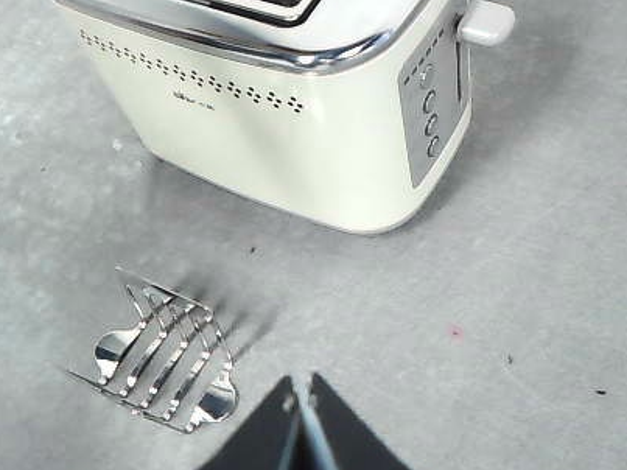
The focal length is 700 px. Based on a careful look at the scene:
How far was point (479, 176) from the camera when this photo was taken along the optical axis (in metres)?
0.503

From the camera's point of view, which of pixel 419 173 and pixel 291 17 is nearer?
pixel 291 17

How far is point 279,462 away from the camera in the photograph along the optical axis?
0.094 meters

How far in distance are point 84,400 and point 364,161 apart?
0.249 meters

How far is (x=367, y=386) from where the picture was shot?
438 millimetres

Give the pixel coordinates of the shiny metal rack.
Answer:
[161, 352]

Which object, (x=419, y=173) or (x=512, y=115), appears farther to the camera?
(x=512, y=115)

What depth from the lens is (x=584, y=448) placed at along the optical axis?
395 millimetres

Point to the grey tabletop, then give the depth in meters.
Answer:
(599, 293), 0.441 meters

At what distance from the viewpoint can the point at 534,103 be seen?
1.732 feet

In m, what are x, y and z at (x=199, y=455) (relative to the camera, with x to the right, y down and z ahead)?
(-0.071, 0.138, 0.436)

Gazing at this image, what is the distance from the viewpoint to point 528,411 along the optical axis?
41.1cm

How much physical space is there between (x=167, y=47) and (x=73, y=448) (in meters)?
0.263

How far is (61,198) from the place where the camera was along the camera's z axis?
0.569 m

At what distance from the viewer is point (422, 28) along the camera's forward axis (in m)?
0.369

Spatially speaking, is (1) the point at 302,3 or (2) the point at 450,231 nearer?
(1) the point at 302,3

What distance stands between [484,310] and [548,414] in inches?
2.95

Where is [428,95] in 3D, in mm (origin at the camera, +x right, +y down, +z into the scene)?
(66, -80, 408)

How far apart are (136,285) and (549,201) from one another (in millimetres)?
298
